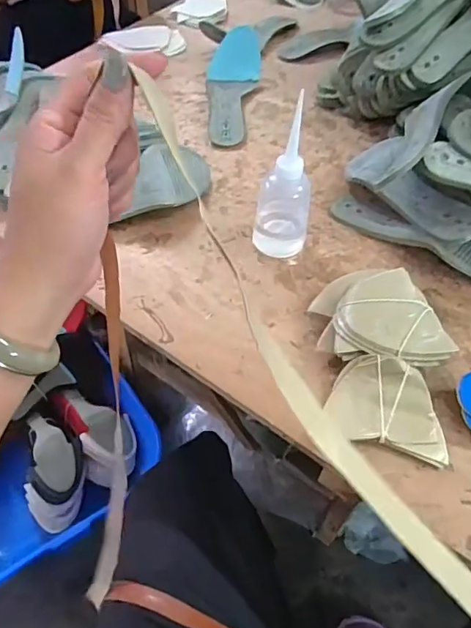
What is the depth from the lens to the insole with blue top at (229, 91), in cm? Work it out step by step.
Edge pixels: (234, 28), (233, 146)
Actual size across the view ≈ 19.2 cm
Size in the image = sqrt((234 - 233)^2 + (146 - 28)^2) = 118 px
Focal length ≈ 500 px
Distance from the camera = focal length * actual size / size in the image = 500 * 19.2 / 118 = 81.4 cm
